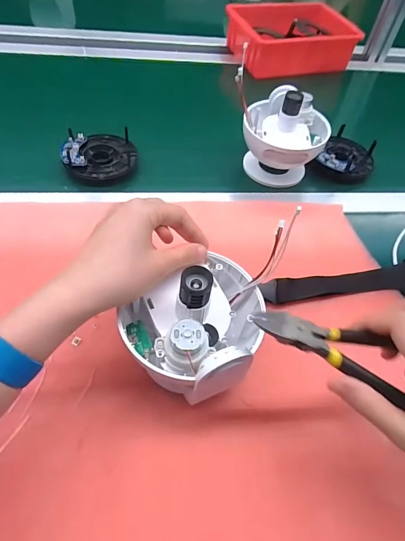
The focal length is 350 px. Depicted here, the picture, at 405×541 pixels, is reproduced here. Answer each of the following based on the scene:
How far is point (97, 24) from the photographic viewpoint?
3.368ft

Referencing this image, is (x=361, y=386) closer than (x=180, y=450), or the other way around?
(x=361, y=386)

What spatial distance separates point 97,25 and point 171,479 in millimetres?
1191

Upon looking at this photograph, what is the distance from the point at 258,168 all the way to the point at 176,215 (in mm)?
281

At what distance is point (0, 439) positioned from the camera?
0.278 m

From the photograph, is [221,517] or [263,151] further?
[263,151]

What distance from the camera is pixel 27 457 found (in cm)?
27.4

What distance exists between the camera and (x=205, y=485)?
0.280m

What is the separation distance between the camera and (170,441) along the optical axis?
29.2cm

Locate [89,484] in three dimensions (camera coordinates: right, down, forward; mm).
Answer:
(-87, 165, 271)

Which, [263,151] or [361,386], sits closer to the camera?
[361,386]

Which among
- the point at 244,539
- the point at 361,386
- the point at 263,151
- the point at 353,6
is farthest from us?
the point at 353,6

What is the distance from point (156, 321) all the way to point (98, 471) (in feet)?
0.411

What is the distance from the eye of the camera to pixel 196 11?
1072 mm

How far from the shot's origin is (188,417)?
302mm

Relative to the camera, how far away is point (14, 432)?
28.2 cm

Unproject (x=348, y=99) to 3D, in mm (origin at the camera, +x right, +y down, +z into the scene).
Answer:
(364, -427, 877)

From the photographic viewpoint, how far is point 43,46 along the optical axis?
93.9cm

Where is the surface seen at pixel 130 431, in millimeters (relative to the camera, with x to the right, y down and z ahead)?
(-59, 133, 291)

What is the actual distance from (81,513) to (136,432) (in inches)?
2.59

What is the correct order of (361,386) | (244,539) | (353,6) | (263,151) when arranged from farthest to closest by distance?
(353,6)
(263,151)
(244,539)
(361,386)

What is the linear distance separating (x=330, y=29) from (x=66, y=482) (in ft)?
2.942

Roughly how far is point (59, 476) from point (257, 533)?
0.513ft
